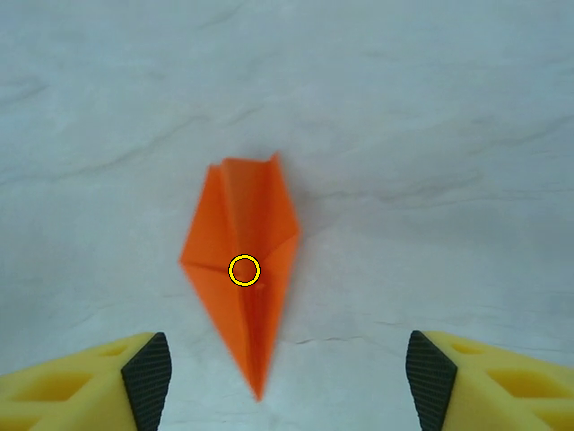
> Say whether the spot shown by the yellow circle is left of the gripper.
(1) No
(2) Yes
(2) Yes
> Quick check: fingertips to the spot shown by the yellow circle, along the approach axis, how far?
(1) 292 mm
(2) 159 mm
(2) 159 mm
